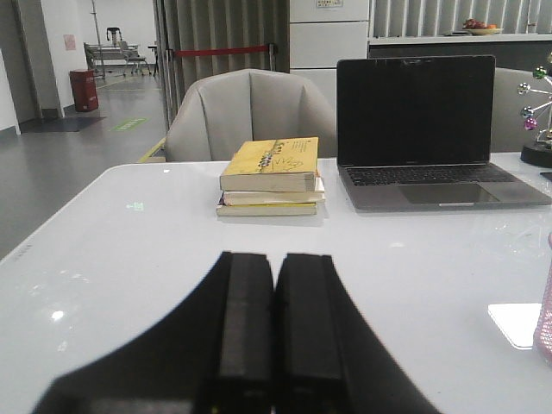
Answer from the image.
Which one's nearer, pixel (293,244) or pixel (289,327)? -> Pixel (289,327) is nearer.
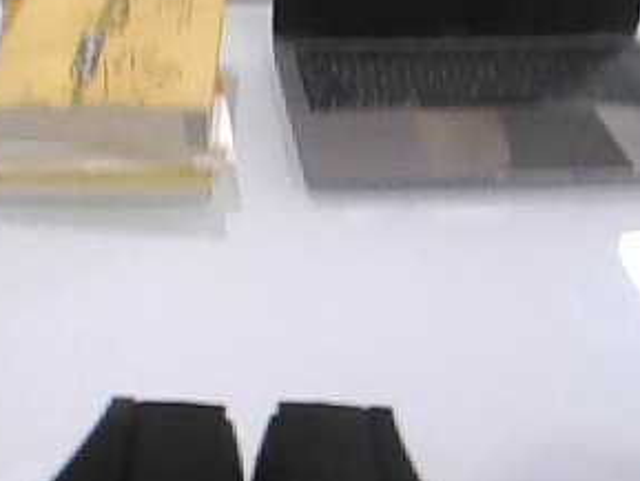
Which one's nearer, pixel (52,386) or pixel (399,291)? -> Pixel (52,386) is nearer.
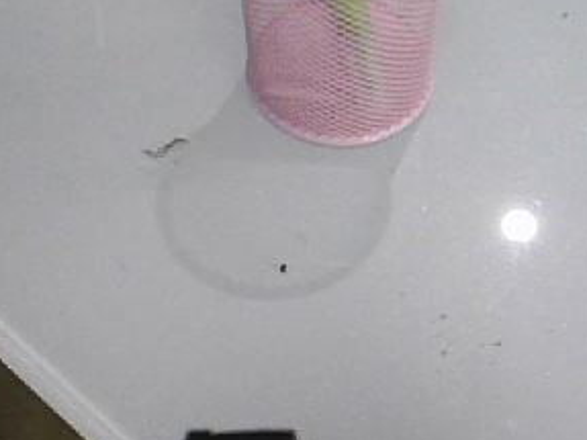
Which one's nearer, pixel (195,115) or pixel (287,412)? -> Pixel (287,412) is nearer.
